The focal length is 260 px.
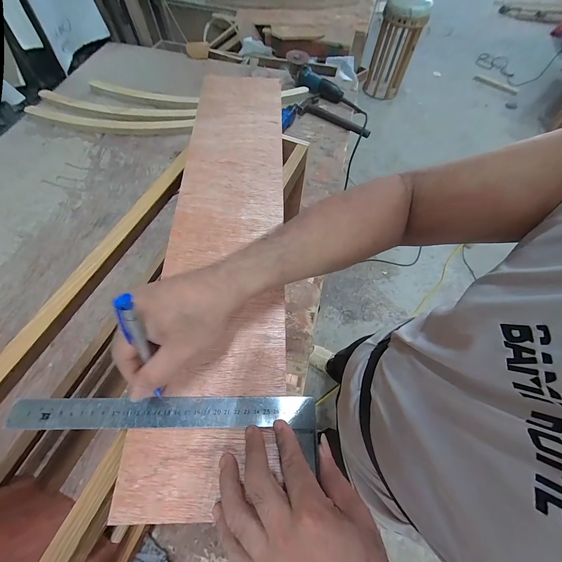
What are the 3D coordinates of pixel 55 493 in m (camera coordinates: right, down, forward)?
(-0.411, 0.387, 0.478)

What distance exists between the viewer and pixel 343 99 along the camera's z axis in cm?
103.6

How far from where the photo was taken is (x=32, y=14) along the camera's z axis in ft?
2.79

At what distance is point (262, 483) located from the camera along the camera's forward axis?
207mm

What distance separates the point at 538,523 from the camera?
14.8 cm

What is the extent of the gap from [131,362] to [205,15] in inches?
71.86

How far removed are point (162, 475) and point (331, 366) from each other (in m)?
1.06

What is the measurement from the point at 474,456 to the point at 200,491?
0.23 metres

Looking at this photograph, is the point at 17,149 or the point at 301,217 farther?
the point at 17,149

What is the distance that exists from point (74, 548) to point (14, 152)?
1.15m

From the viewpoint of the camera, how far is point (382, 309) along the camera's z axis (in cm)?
146.5

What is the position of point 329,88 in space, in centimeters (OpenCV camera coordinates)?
(19.3, -76.7, 104.2)

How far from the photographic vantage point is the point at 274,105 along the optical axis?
1.586 ft

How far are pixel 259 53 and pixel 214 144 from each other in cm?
106.9

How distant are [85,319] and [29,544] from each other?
0.41 meters

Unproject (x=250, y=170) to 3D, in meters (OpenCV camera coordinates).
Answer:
(-0.048, -0.175, 0.416)

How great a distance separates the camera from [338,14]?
139.1 centimetres

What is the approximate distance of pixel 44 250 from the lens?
0.70 metres

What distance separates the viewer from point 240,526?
200 millimetres

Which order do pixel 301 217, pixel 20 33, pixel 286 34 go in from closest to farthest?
pixel 301 217, pixel 20 33, pixel 286 34

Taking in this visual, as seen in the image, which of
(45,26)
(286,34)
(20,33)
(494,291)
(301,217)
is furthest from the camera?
(286,34)

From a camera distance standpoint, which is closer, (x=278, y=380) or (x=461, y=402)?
(x=461, y=402)

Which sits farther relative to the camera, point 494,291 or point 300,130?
point 300,130
